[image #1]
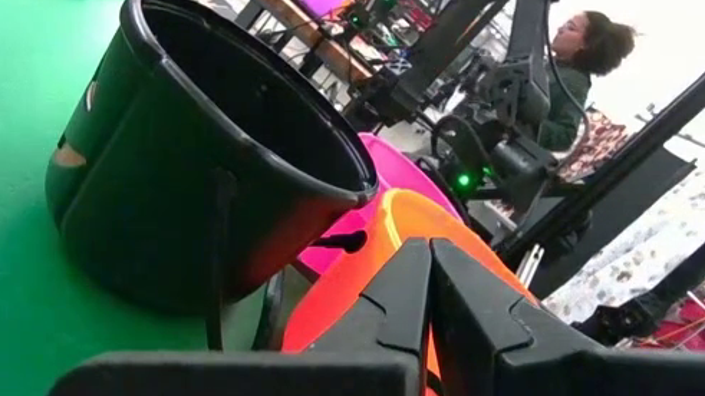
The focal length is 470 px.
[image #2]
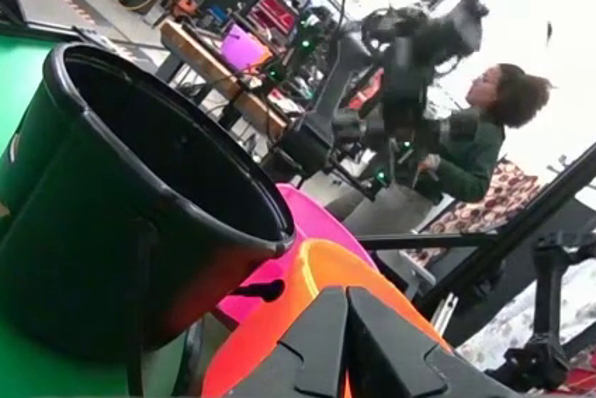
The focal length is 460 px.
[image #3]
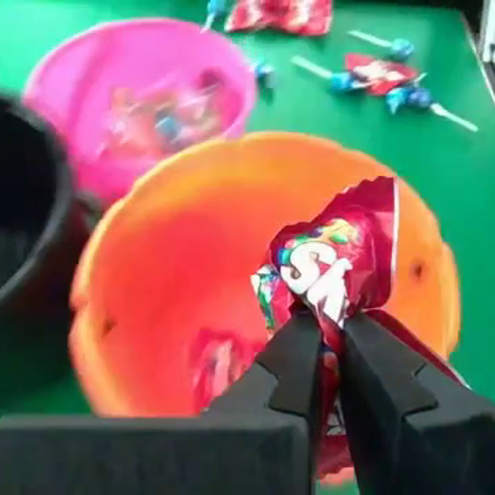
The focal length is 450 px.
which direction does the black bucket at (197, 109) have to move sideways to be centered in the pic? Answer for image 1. right
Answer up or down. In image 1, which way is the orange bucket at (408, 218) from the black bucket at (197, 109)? down
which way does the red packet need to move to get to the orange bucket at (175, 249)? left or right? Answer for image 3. left
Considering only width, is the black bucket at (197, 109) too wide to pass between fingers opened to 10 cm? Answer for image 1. yep
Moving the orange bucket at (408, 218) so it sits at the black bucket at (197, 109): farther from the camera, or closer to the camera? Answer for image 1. closer
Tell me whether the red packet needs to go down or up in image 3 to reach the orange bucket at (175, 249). down
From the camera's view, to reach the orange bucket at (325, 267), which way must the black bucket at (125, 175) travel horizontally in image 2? right
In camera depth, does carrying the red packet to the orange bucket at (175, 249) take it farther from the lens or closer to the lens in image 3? closer
